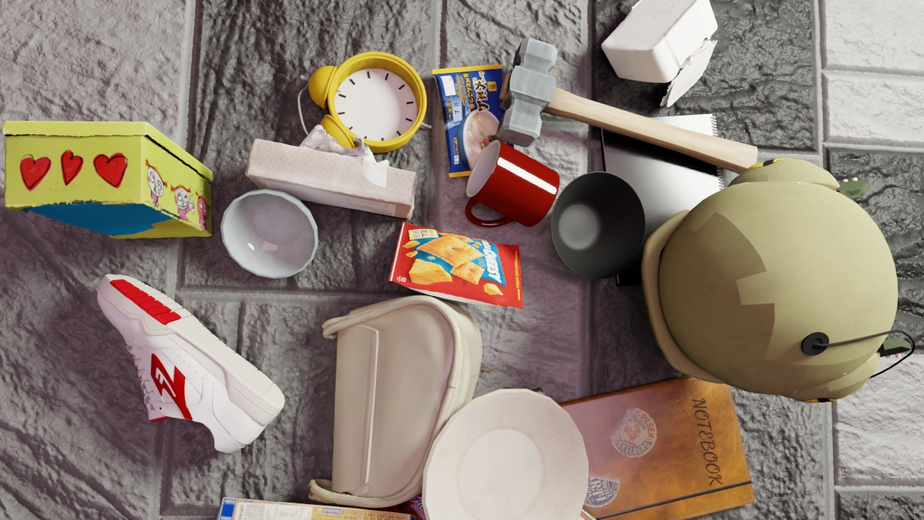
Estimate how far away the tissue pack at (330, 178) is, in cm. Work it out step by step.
Edges: (248, 158), (414, 188)
Physical span ≈ 18.9 cm
Apparent span = sqrt((414 - 248)^2 + (188 - 158)^2) = 169 px
Focal length ≈ 660 px
Distance from the camera = focal length * physical span / apparent span = 660 * 18.9 / 169 = 73.8 cm
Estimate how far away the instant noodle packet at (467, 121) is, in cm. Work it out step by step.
Edges: (455, 67), (467, 176)
Physical span ≈ 13.3 cm
Apparent span = sqrt((467 - 455)^2 + (176 - 67)^2) = 110 px
Distance from the camera = focal length * physical span / apparent span = 660 * 13.3 / 110 = 79.8 cm
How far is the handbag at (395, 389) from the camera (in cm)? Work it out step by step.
Edges: (395, 298), (395, 504)
Physical span ≈ 23.2 cm
Apparent span = 504 - 298 = 206 px
Distance from the camera = focal length * physical span / apparent span = 660 * 23.2 / 206 = 74.3 cm
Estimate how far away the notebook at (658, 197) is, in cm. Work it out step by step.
Edges: (621, 135), (621, 286)
Physical span ≈ 18.9 cm
Apparent span = 286 - 135 = 151 px
Distance from the camera = focal length * physical span / apparent span = 660 * 18.9 / 151 = 82.6 cm
